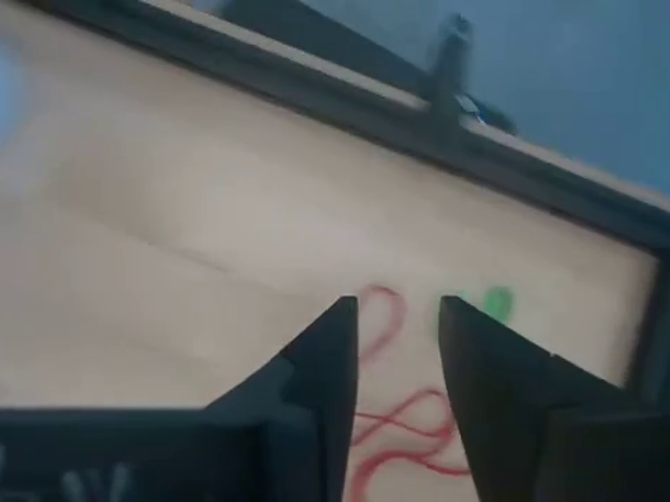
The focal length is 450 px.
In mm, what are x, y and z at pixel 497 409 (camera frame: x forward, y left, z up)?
(73, -26, -26)

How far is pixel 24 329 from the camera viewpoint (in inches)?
9.45

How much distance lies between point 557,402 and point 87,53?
0.968 ft

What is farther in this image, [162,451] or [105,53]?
[105,53]

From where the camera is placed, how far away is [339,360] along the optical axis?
81 mm

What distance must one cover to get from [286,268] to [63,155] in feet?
0.45

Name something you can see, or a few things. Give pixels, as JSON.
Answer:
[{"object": "green band", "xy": [496, 299]}]

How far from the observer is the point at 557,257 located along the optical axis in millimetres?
257

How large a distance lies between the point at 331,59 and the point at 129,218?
144 mm

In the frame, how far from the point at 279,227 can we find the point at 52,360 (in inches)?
5.39

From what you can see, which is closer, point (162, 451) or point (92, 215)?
point (162, 451)

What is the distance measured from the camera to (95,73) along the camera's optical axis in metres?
0.26

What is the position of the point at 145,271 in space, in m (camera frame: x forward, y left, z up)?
(0.246, 0.102, -0.011)

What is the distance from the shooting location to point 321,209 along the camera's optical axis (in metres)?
0.25

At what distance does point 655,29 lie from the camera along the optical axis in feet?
0.89

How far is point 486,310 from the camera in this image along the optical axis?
251mm

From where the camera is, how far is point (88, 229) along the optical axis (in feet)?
0.81

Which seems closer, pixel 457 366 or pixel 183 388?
pixel 457 366
